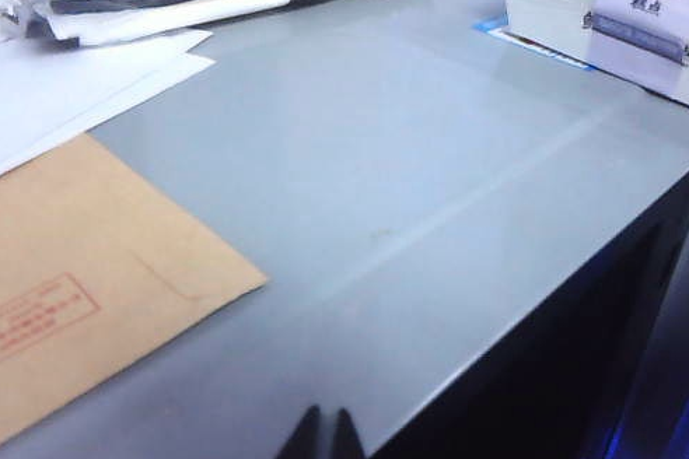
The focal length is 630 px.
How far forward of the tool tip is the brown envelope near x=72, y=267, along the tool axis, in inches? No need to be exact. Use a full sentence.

To be level with the brown envelope near x=72, y=267, the gripper must still advance 2 in.

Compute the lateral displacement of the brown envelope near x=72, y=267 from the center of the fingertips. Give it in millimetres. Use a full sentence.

The side offset from the fingertips to the brown envelope near x=72, y=267 works out to 68 mm to the left.

